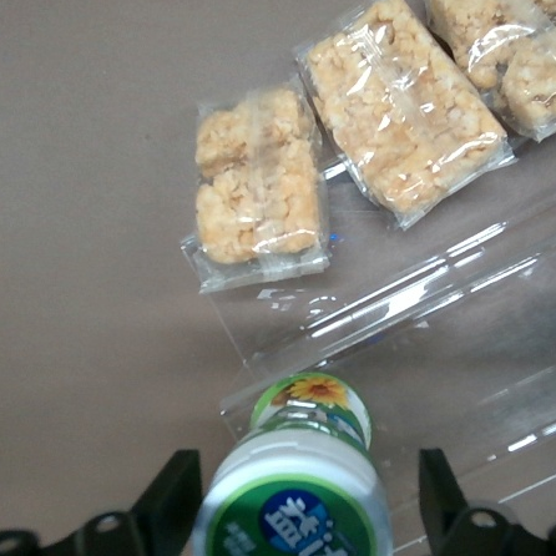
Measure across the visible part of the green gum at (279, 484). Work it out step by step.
True size: about 4.6 cm
Endpoints: (211, 484), (382, 484)
Apparent size = 382 - 211 = 171 px
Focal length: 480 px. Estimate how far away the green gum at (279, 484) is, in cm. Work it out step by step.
Depth = focal length * true size / apparent size = 480 * 4.6 / 171 = 12.9 cm
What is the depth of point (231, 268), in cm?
23.7
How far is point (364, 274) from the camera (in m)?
0.289
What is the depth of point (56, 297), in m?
0.295
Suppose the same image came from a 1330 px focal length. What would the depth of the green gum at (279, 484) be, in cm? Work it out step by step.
Depth = focal length * true size / apparent size = 1330 * 4.6 / 171 = 35.8 cm
